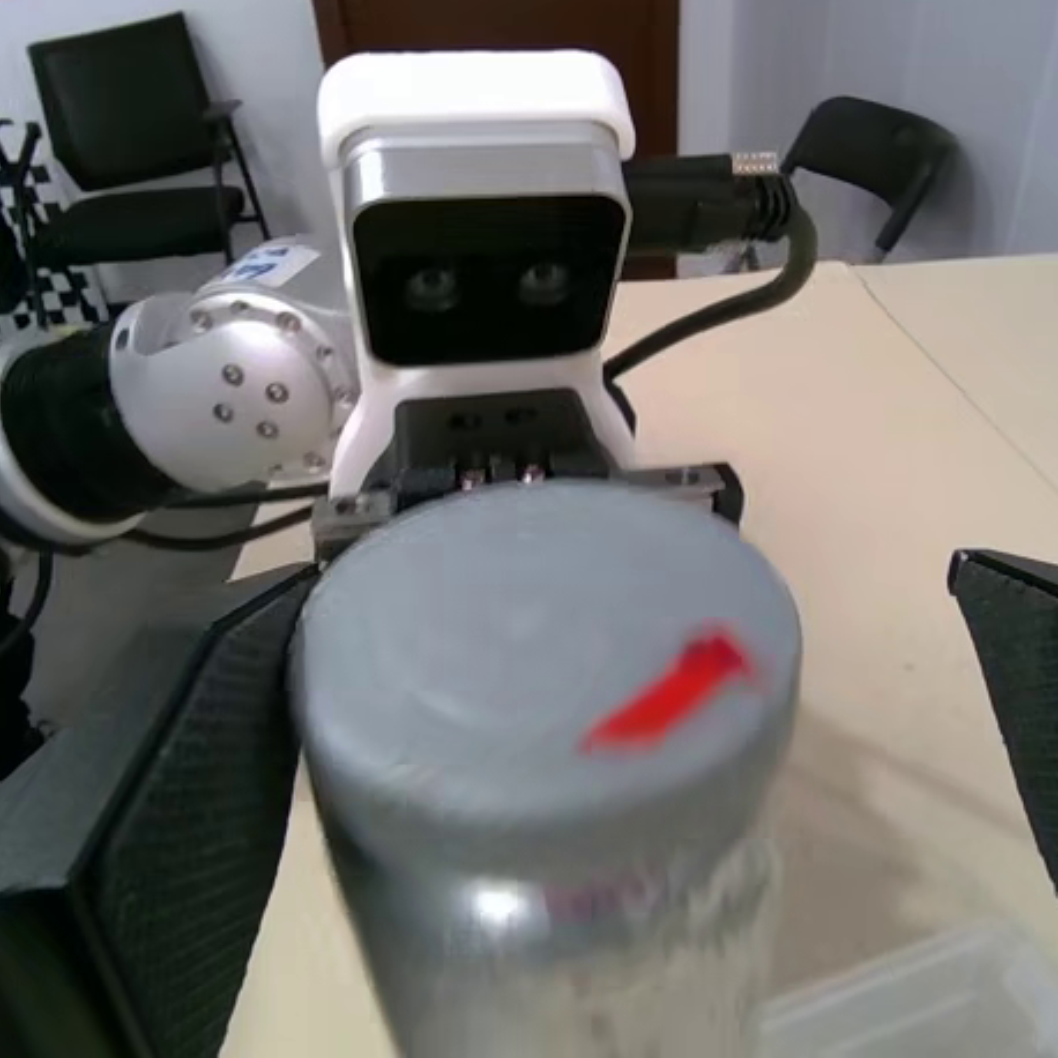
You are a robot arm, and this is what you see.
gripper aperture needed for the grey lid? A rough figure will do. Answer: 2 inches
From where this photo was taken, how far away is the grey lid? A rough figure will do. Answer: 3 inches
